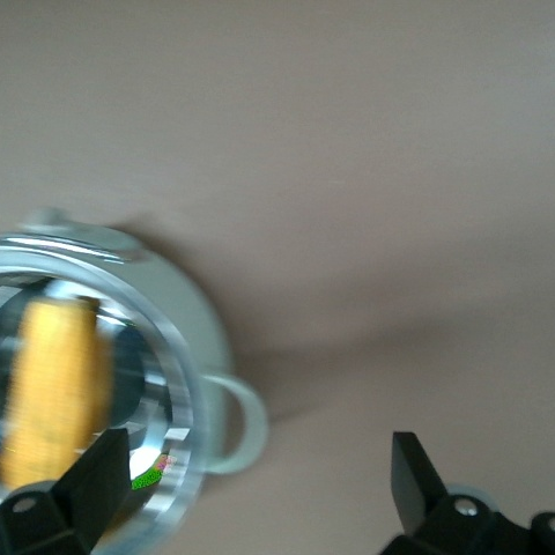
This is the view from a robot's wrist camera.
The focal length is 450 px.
(1) What distance along the pointing axis separates the jaws from the corn at <54, 382>?
Solution: 16 centimeters
(2) The corn at <54, 382>, left or right of the fingertips, and how much?
Solution: 16 centimeters to the left
